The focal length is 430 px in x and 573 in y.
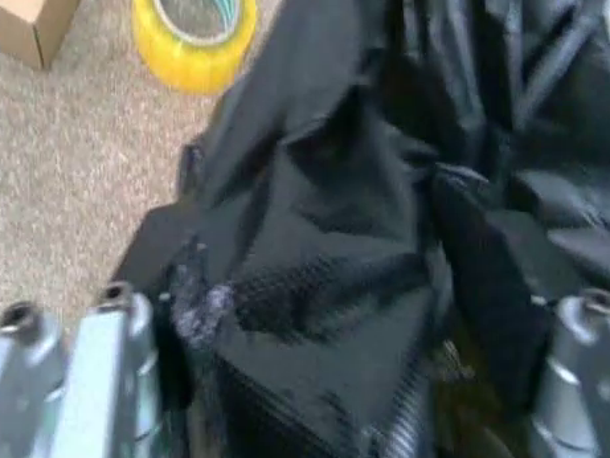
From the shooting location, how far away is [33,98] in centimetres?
35.7

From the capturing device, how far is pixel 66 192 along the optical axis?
1.163 ft

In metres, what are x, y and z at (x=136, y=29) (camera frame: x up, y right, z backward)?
(0.139, -0.156, -0.387)

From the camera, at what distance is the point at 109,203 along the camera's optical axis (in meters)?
0.368

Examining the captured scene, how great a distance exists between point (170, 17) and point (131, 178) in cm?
12.7

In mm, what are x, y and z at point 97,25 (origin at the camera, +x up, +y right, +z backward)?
(144, -197, -394)

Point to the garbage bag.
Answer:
[442,134]

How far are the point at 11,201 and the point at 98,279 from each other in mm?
82

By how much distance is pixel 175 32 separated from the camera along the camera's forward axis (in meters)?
0.378

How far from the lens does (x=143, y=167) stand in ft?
1.265

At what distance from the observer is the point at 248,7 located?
0.419 m

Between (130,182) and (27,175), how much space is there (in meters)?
0.080

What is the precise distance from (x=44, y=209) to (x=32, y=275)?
0.041m

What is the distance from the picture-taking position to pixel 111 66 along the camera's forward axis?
391 mm

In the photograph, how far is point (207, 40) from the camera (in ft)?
1.286
